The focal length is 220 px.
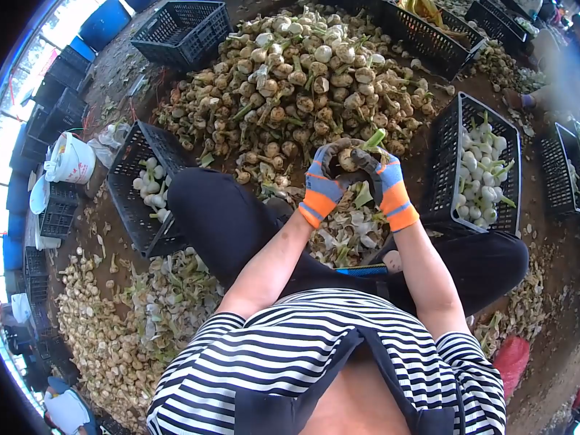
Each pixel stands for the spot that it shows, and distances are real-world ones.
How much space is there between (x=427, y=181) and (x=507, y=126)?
15.53 inches

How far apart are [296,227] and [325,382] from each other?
27.0cm

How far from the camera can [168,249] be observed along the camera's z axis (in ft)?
2.446

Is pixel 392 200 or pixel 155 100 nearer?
pixel 392 200

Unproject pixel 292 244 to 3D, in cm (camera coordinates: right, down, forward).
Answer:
(0.4, 4.7, 38.4)

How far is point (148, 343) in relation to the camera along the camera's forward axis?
695 mm

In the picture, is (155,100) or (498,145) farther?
(155,100)

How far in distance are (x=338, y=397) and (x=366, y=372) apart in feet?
0.150

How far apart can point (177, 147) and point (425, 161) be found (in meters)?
0.957

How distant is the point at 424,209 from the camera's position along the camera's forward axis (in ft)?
2.179

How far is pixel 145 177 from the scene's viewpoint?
799 millimetres

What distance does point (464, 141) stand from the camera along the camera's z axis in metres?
0.543

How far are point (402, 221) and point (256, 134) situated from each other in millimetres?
600

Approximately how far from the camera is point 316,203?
0.379 meters

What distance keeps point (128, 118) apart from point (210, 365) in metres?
1.180

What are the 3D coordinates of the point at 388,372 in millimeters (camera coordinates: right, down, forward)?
(84, 138, 148)

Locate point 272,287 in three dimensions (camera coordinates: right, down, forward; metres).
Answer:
(-0.031, 0.120, 0.375)

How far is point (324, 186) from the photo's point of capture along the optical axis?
0.374 meters

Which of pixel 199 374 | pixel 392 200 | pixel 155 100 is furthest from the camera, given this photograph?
pixel 155 100

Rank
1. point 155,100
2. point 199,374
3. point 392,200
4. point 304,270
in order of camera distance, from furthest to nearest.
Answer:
point 155,100, point 304,270, point 392,200, point 199,374

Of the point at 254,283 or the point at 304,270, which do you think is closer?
the point at 254,283

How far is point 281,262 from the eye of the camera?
1.248 feet

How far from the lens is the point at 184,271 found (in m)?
0.757
